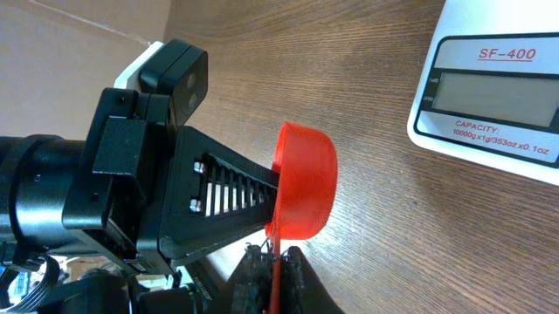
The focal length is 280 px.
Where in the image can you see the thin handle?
(274, 249)

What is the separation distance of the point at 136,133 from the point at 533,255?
192 millimetres

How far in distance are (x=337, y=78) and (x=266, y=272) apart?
0.683ft

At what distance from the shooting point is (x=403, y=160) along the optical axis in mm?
193

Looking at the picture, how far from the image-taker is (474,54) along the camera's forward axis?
14.8 cm

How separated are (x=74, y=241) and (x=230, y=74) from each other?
0.334 m

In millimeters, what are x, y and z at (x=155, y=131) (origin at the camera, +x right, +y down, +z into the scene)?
(-55, -11, 128)

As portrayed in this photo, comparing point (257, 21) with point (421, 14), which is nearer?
point (421, 14)

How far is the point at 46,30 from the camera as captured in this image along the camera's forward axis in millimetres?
624

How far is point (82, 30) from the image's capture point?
25.88 inches

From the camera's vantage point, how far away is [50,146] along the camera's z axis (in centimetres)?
13.1

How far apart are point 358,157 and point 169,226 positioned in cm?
15.0

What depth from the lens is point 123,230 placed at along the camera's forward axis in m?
0.117

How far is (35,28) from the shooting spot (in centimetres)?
61.3

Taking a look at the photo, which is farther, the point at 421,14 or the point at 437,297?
the point at 421,14

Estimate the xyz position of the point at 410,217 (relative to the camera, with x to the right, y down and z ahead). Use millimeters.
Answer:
(87, 40, 184)

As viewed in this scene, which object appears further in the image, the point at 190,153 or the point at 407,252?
the point at 407,252

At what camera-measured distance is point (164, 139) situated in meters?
0.133
